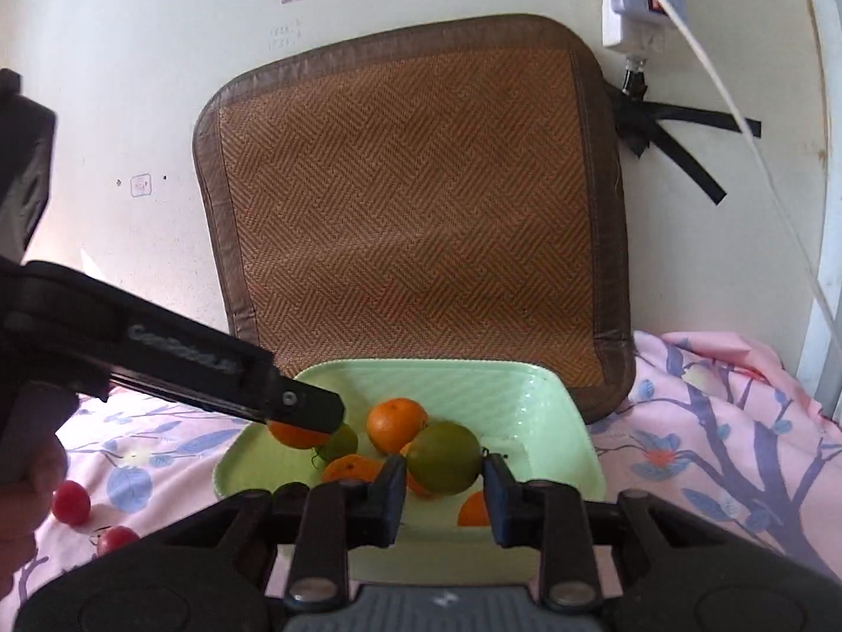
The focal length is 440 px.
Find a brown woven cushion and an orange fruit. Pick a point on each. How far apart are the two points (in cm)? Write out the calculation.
Brown woven cushion: at (418, 191), depth: about 33.8 cm
Orange fruit: at (395, 422), depth: about 26.1 cm
Offset across the image: about 17.5 cm
Depth offset = 33.8 - 26.1 = 7.7 cm
Straight-line distance = sqrt(offset across the image^2 + depth offset^2) = sqrt(17.5^2 + 7.7^2) = 19.1 cm
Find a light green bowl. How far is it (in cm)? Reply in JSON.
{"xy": [519, 409], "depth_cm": 28.4}
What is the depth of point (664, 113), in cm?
30.2
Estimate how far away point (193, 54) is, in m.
0.31
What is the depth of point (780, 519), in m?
0.19
